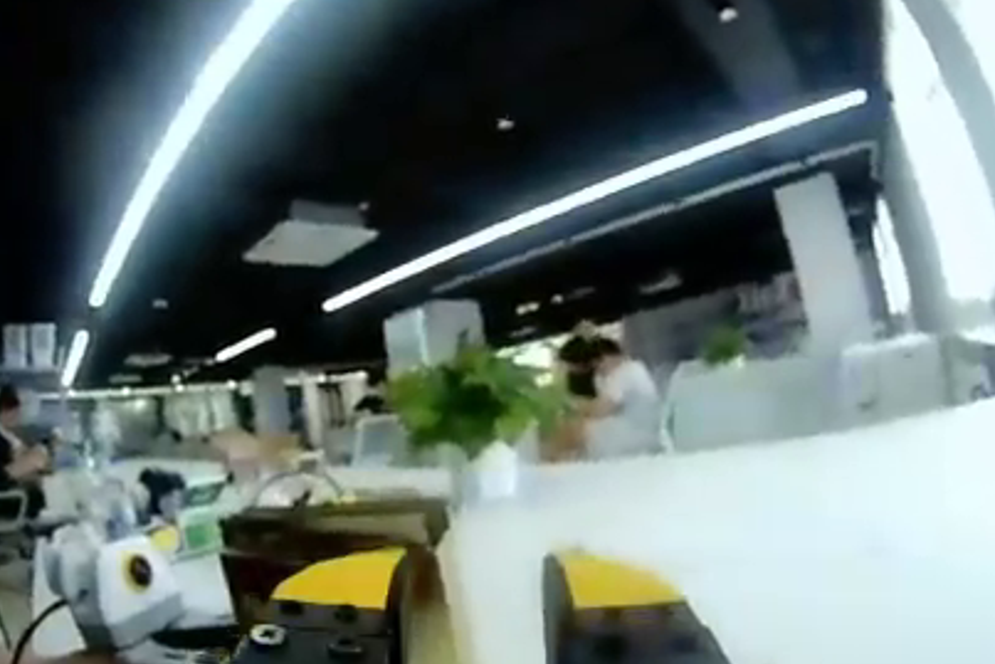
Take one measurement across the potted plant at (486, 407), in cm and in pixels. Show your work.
Real size ≈ 21.9 cm
Endpoints: (442, 445), (529, 371)
Size in pixels = √((529 - 442)² + (445 - 371)²) = 114 px
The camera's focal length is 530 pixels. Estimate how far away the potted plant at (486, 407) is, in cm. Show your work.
Distance from the camera = focal length × real size / size in pixels = 530 × 21.9 / 114 = 101.8 cm
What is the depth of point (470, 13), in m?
2.417
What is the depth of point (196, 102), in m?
2.159
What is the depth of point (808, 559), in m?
0.387
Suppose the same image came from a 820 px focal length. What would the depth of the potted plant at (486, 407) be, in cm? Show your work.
Distance from the camera = focal length × real size / size in pixels = 820 × 21.9 / 114 = 157.5 cm
